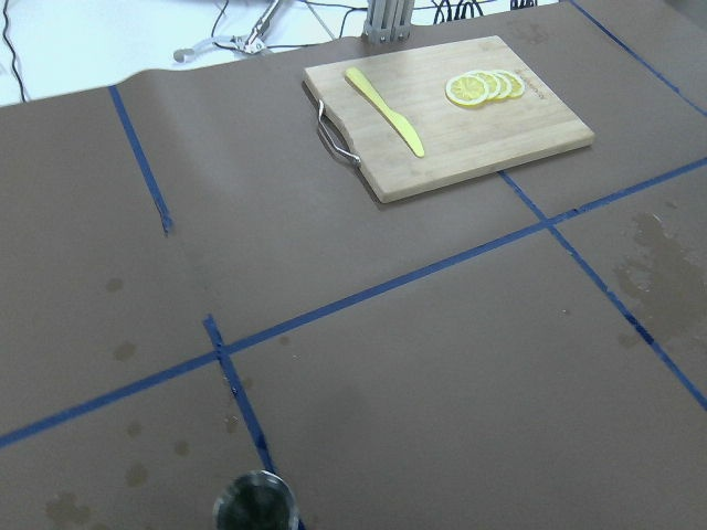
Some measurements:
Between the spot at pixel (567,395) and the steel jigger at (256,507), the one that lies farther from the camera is the spot at pixel (567,395).
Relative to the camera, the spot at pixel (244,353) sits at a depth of 474 mm.
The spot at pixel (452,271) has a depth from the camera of 556 mm.
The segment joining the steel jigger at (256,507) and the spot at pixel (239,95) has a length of 522 mm.
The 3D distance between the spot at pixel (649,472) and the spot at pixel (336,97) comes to 537 mm.
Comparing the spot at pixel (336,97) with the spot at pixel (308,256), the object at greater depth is the spot at pixel (336,97).
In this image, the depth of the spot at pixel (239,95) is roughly 672 mm.
